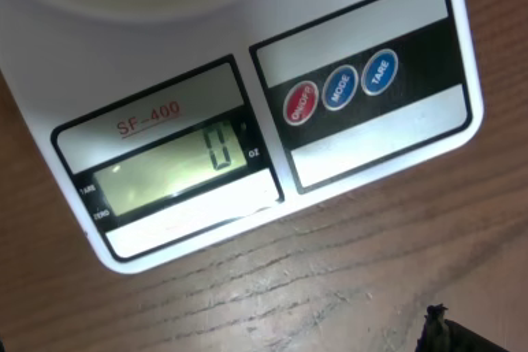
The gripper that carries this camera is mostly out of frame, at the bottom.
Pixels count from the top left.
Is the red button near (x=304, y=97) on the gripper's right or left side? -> Right, that's it.
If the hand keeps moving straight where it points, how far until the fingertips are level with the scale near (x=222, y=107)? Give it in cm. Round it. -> Approx. 8 cm.
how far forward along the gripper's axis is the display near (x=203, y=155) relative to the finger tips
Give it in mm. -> 76 mm.
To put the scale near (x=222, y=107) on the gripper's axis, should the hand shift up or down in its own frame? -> Go up.
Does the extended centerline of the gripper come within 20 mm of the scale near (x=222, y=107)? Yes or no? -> No
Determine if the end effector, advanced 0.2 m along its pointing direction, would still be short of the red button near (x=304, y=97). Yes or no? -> No
